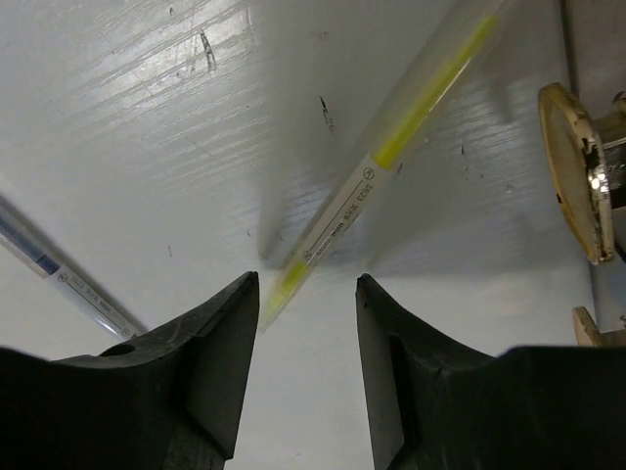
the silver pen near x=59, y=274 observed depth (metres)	0.16
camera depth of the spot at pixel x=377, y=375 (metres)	0.09
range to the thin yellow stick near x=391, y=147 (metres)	0.12
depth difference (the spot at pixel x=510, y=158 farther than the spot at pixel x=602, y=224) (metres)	0.04
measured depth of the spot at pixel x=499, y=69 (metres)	0.10
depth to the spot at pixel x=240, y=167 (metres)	0.13
